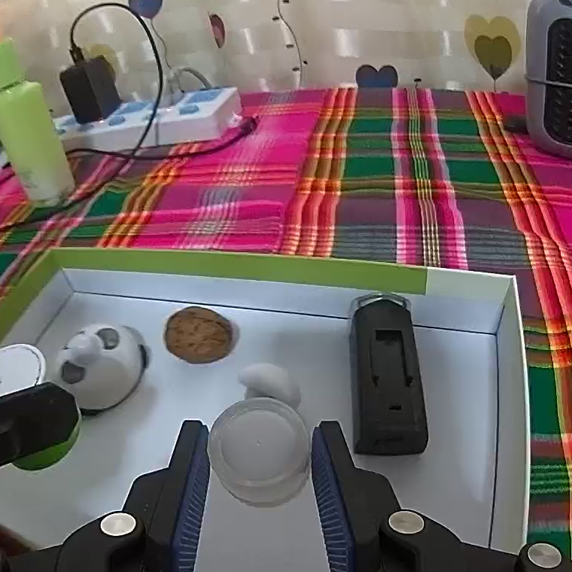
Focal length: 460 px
Q: Would a 1 cm gap between the fingers be wide enough for the cookie at column 198, row 335?
A: no
Q: left or right: which way must the cookie at column 198, row 335 shift to be centred horizontally in the frame?
A: right
